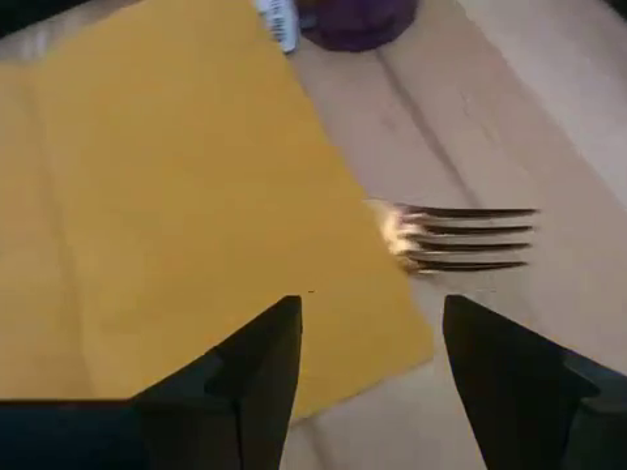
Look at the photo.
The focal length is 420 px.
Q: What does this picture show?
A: It shows a fork sticking out from under a yellow-orange sheet on a light surface, with black gripper fingers in the foreground.
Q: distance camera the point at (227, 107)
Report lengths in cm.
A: 20.1
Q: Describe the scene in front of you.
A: A yellow-orange cloth or sheet lies over a pale, wood-like surface, partly covering a metal fork so that mainly its tines show. A dark purple object and something whitish with dark markings sit at the top edge. My two black gripper fingers reach in from the bottom.
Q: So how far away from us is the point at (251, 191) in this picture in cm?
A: 18.0
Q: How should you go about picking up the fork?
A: Lift the yellow sheet aside first, then grip the fork by its handle rather than its tines.
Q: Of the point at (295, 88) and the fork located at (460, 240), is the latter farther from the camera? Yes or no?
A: No.
